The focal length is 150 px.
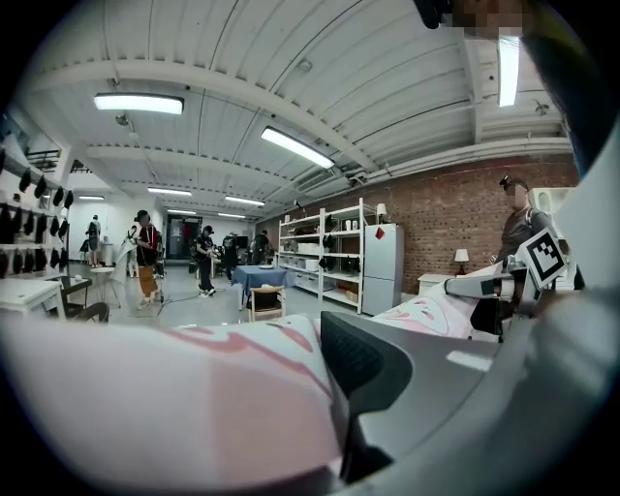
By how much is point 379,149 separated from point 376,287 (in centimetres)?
238.0

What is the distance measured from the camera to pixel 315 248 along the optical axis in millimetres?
3268

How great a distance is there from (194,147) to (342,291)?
4.153 meters

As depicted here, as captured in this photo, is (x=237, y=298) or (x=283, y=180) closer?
(x=237, y=298)

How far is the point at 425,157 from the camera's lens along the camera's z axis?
1715 millimetres

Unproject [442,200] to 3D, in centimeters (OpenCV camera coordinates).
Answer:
(213.1, -71.2, 187.0)

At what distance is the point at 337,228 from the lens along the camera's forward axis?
325.4 centimetres

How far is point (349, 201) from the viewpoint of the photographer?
331.1cm

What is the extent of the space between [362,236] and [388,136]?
1712mm

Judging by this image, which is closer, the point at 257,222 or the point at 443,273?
the point at 443,273

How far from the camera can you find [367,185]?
9.697 feet

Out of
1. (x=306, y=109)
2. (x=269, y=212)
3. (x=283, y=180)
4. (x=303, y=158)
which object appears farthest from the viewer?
(x=269, y=212)

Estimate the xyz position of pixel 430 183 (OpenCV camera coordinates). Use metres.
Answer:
(2.035, -1.030, 1.997)

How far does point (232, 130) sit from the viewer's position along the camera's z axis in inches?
68.59

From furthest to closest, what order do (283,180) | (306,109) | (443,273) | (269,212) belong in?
(269,212)
(283,180)
(443,273)
(306,109)

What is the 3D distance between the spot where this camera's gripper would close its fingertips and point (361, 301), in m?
2.525

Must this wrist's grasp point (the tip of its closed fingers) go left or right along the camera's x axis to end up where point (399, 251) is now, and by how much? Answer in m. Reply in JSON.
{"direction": "right", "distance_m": 1.360}

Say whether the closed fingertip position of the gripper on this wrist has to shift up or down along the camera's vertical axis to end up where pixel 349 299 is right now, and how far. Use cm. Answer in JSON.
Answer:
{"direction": "down", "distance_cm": 97.8}

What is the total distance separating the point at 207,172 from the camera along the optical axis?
2917 millimetres

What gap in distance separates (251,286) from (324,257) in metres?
1.667

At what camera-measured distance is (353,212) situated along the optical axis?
2.698 m

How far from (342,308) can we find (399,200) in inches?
90.63

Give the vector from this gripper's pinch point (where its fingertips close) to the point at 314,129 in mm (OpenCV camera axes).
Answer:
(24, -1574, 1543)

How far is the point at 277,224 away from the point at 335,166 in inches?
135.85

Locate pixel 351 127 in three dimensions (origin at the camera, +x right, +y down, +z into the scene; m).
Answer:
(0.572, -1.698, 1.765)

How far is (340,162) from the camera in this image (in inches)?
107.78
